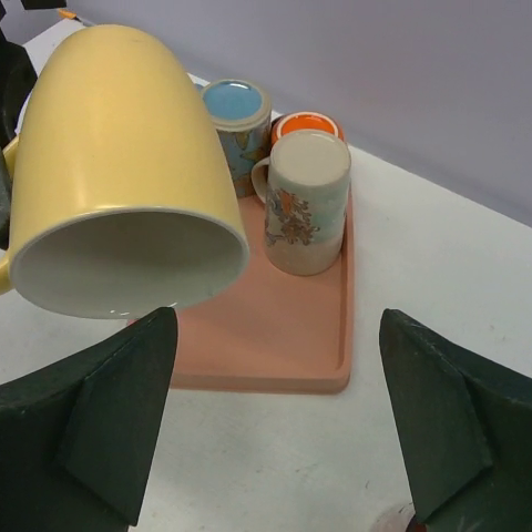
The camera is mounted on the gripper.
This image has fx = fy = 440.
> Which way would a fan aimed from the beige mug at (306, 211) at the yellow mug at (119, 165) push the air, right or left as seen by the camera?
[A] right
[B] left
B
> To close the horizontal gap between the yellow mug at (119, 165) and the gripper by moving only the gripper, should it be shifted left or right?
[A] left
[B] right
A
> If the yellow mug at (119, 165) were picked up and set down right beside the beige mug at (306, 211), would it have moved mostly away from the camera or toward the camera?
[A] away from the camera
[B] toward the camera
A
